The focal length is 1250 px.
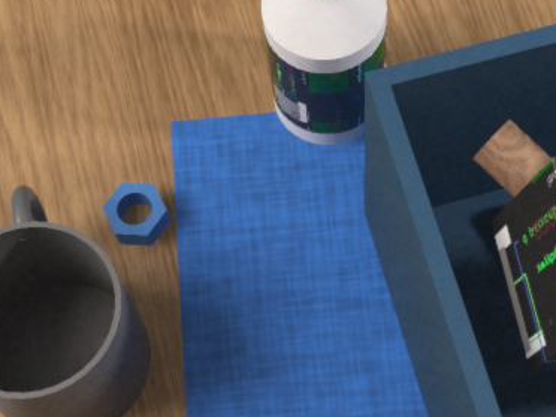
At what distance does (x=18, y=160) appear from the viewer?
0.76 meters

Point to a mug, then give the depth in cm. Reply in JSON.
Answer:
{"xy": [42, 326], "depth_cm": 71.8}

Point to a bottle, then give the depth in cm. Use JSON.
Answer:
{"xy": [323, 38], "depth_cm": 65.2}

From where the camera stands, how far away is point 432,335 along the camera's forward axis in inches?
23.03

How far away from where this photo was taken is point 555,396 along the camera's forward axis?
684mm

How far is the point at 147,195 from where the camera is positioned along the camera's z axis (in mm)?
731

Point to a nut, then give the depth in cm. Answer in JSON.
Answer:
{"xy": [129, 199], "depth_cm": 73.9}

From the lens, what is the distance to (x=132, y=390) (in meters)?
0.69

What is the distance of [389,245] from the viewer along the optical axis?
2.162 feet

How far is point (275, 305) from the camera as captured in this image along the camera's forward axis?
0.72 metres

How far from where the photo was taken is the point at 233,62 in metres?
0.78
